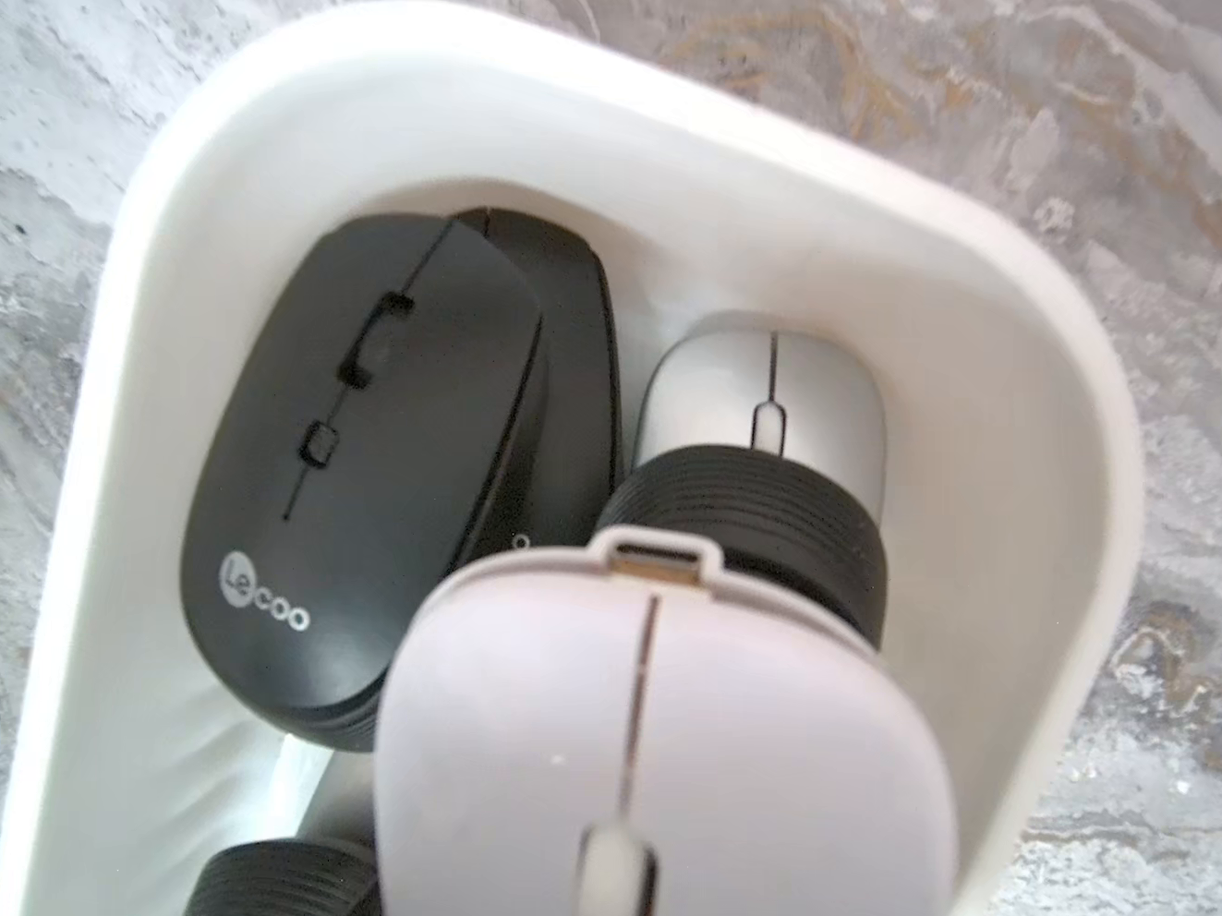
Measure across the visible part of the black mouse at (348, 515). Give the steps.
Actual span ≈ 8.7 cm
Edge pixels: (255, 709), (483, 237)
Apparent span = √((483 − 255)² + (709 − 237)²) = 524 px
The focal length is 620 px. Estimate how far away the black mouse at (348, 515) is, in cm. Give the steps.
Depth = focal length × actual span / apparent span = 620 × 8.7 / 524 = 10.3 cm
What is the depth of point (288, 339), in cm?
10.9
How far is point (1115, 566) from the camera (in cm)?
9.4
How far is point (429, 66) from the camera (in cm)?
9.3
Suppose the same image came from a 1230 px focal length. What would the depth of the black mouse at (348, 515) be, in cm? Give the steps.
Depth = focal length × actual span / apparent span = 1230 × 8.7 / 524 = 20.4 cm
